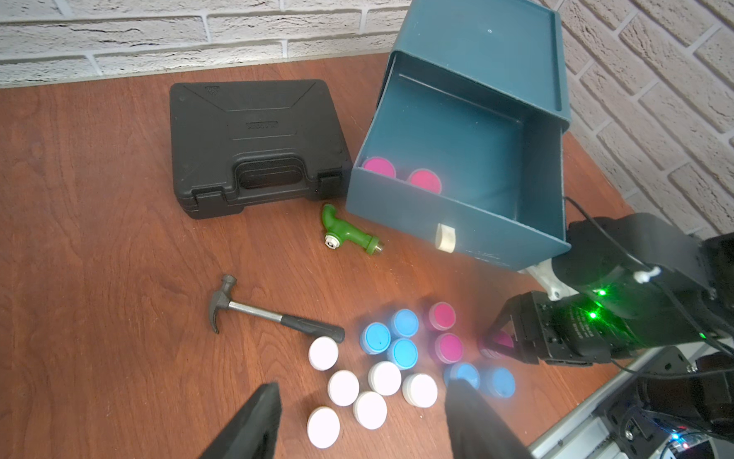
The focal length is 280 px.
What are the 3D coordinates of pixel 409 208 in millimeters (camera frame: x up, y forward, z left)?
(16, 234, -35)

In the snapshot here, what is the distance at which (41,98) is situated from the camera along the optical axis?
42.6 centimetres

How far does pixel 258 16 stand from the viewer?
50.3 cm

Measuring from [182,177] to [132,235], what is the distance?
110mm

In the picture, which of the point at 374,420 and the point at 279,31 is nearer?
the point at 374,420

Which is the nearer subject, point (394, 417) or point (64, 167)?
point (394, 417)

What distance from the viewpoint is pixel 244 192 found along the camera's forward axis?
0.380 meters

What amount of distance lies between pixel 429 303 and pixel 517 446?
0.354m

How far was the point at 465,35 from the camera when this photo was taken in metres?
0.300

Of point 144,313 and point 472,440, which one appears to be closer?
point 472,440

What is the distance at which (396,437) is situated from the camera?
1.091 ft

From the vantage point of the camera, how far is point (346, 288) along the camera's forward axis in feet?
1.287

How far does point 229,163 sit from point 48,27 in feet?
1.146

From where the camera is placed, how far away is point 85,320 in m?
0.320

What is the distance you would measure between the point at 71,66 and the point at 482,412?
0.700m

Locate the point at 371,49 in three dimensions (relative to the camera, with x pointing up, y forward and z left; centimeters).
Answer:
(38.8, 64.7, -1.0)

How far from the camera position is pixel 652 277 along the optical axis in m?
0.194
